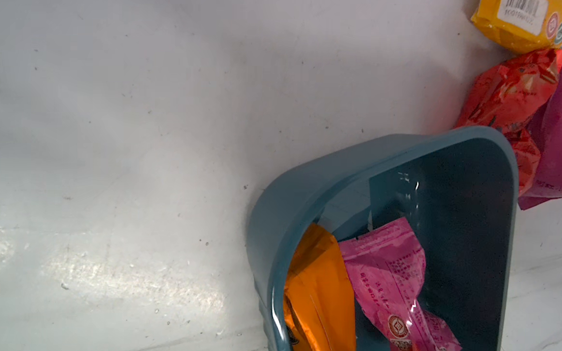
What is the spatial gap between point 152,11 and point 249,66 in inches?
1.91

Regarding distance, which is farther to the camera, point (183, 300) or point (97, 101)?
point (183, 300)

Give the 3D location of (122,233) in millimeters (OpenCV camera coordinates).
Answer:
(-77, 27, 154)

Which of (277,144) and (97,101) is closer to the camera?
(97,101)

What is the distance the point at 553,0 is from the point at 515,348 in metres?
0.384

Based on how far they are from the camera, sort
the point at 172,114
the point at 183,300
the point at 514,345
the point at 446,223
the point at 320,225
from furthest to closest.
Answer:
the point at 514,345
the point at 446,223
the point at 320,225
the point at 183,300
the point at 172,114

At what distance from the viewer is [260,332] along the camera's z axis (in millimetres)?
209

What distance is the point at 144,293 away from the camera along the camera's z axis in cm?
16.5

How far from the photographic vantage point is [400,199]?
238mm

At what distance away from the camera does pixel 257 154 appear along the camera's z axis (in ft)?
0.590

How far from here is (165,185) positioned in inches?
6.27

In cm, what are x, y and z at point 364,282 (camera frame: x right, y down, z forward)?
(5.3, 6.5, 20.6)

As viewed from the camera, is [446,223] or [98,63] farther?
[446,223]

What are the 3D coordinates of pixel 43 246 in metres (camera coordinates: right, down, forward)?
(-0.106, 0.030, 0.139)

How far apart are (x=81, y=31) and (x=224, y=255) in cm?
12.0

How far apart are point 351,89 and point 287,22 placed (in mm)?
54

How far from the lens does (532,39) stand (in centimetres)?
23.1

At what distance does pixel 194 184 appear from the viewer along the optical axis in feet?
0.545

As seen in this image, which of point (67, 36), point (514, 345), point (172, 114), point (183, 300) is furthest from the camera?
point (514, 345)

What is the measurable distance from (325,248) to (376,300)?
0.051m

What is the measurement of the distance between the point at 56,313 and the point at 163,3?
0.467 ft

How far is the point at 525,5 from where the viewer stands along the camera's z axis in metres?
0.216

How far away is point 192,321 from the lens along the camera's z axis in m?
0.183
